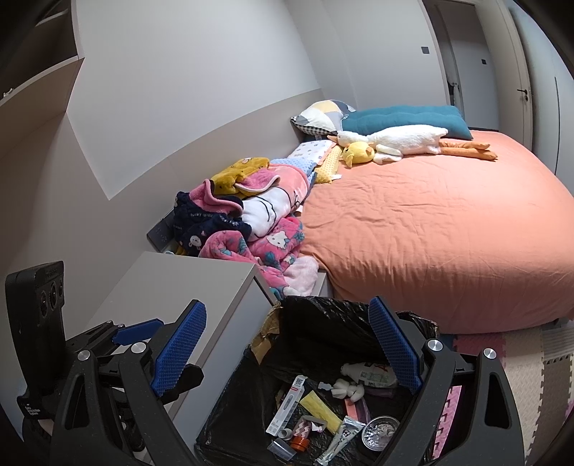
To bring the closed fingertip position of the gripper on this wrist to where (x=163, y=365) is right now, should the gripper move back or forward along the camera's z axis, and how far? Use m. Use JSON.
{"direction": "back", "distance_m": 0.056}

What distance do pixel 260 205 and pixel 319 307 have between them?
0.482 meters

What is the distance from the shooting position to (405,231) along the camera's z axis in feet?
2.381

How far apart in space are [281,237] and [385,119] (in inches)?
52.10

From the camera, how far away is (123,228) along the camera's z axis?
0.571 metres

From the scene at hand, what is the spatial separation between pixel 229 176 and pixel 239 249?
0.315 meters

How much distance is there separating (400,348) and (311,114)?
1836mm

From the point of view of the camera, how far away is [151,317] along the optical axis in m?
0.377

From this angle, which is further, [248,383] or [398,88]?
[398,88]

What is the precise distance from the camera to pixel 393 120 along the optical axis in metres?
1.309

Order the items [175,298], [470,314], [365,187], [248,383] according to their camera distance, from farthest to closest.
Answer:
1. [365,187]
2. [470,314]
3. [175,298]
4. [248,383]

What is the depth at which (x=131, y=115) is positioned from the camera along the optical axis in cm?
53.2

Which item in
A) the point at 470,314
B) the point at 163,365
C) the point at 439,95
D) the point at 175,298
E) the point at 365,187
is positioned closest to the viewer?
the point at 163,365

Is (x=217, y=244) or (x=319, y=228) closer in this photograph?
(x=217, y=244)

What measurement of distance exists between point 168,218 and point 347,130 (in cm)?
142.9

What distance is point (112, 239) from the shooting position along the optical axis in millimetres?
535

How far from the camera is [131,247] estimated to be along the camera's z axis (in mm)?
598

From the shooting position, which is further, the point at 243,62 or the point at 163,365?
the point at 243,62

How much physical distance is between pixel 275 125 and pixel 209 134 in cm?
63.7

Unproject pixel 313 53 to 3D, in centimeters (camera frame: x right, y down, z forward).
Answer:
(30.5, -224.9, 190.4)

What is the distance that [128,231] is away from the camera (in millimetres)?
588

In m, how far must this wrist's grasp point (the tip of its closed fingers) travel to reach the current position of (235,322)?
0.266

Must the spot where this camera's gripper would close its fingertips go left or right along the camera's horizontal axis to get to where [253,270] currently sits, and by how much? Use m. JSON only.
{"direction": "left", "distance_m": 0.065}

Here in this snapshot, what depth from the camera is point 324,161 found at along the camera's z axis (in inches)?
50.81

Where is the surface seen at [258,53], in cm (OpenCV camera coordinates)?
(-21.4, -135.1, 114.5)

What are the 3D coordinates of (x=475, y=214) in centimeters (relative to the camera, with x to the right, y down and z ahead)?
(73.9, -10.4, 62.7)

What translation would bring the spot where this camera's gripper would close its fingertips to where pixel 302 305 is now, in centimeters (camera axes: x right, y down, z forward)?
(2.7, 9.0, 29.2)
